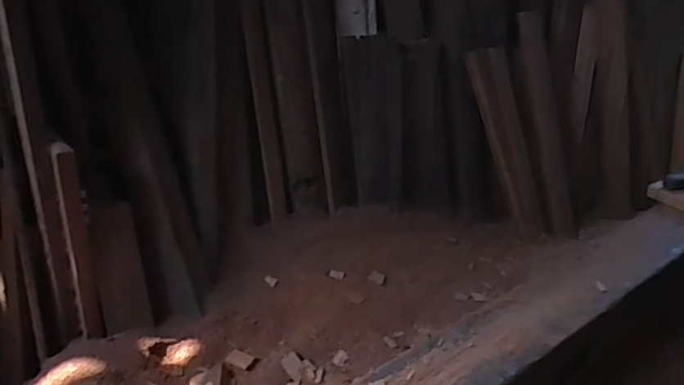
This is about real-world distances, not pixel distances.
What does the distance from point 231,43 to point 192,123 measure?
0.826 feet

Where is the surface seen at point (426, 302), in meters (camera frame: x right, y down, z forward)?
(0.227, 0.295, 1.405)

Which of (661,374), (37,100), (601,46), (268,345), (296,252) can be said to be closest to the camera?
(37,100)

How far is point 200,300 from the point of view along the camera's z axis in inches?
56.13

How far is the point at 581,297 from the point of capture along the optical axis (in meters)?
1.17

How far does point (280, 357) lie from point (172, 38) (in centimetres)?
87.1

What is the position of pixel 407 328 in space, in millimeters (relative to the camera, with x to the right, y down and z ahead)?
(166, 344, 1322)

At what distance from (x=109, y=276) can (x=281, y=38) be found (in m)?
0.81

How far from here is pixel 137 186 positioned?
52.89 inches

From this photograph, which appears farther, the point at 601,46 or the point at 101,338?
the point at 601,46

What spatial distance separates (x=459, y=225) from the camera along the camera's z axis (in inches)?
68.13

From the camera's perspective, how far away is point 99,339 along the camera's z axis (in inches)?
52.78

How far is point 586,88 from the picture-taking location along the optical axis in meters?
1.95

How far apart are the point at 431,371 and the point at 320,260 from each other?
556 millimetres

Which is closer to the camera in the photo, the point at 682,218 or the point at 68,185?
the point at 68,185

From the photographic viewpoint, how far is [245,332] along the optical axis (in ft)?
4.51

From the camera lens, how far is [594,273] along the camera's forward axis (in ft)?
4.09

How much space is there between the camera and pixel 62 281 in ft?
4.25

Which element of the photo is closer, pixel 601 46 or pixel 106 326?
pixel 106 326

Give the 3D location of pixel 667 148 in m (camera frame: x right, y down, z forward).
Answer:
(1.252, -0.169, 2.019)

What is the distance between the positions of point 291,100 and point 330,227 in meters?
0.40

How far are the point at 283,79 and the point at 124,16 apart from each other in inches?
18.22

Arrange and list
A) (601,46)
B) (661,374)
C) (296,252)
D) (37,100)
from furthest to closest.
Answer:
(601,46) → (661,374) → (296,252) → (37,100)
